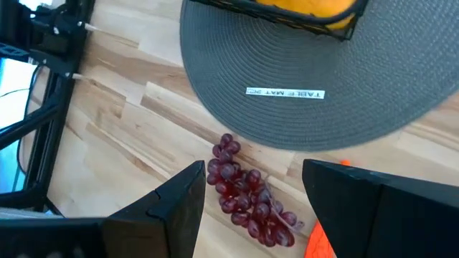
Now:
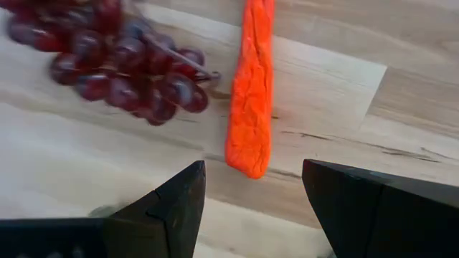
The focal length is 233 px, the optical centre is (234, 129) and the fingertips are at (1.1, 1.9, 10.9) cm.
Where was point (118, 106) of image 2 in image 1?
[249, 233]
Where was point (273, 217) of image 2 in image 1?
out of view
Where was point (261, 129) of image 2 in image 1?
out of view
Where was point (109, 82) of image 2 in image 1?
[248, 220]
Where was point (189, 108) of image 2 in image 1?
[284, 246]
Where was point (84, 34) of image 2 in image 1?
[242, 194]
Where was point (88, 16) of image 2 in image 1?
[244, 184]
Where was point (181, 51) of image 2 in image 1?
[284, 216]
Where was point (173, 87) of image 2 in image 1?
[278, 236]
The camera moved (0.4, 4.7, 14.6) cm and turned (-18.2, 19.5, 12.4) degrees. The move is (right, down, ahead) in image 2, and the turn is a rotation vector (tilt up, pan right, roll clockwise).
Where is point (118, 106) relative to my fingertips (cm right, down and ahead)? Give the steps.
Match in image 1: (249, 233)
Lens distortion: small
With the camera's turn undone = (249, 233) rotated by (18.2, -19.5, -12.4) degrees = (183, 157)
Disparity in x = 183 - 118 = 65 px
Pixels from centre = 183 - 234 = -51 px
Depth = (focal length × move right - pixels from centre × move ahead) / disparity = (233 × 0.4 - (-51) × 14.6) / 65 = (93.2 - (-744.6)) / 65 = 837.8 / 65 = 12.9 cm
Right of the camera = (x - centre x) × depth / focal length = (118 - 234) × 12.9 / 233 = -6.4 cm
Down from the camera = (y - centre y) × depth / focal length = (106 - 129) × 12.9 / 233 = -1.3 cm
From the fingertips = (right, down, depth) - fingertips = (-6.4, -1.3, 12.9) - (1.1, 1.9, 10.9) = (-7.5, -3.2, 2.0) cm
If I closed now, would that point be between the fingertips? no
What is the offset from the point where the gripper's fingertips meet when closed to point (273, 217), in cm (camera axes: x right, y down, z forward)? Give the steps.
Match in image 1: out of view, so can't triangulate
Estimated depth ≈ 19.0 cm
Right of the camera = (x - centre x) × depth / focal length = (273 - 234) × 19.0 / 233 = 3.2 cm
Down from the camera = (y - centre y) × depth / focal length = (217 - 129) × 19.0 / 233 = 7.2 cm
From the fingertips = (right, down, depth) - fingertips = (3.2, 7.2, 19.0) - (1.1, 1.9, 10.9) = (2.1, 5.3, 8.1) cm
If I closed now, would that point be between the fingertips? no
